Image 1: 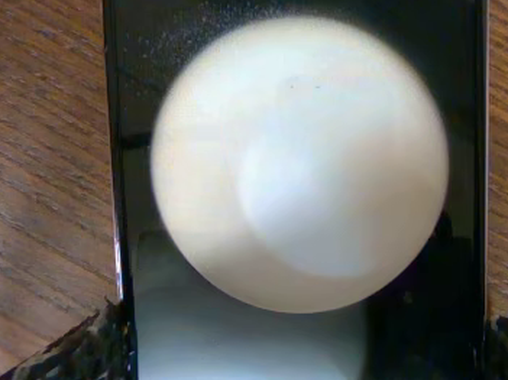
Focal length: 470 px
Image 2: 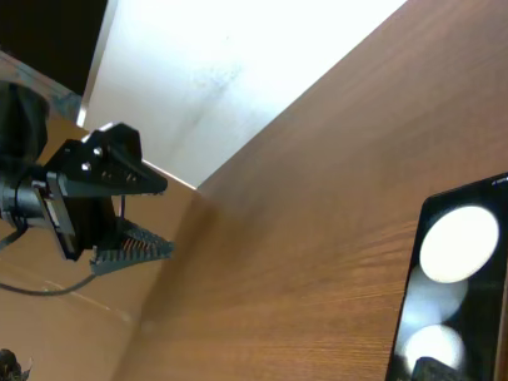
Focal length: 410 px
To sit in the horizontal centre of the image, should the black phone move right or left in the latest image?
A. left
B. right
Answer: A
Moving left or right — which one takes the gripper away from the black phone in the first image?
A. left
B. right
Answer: A
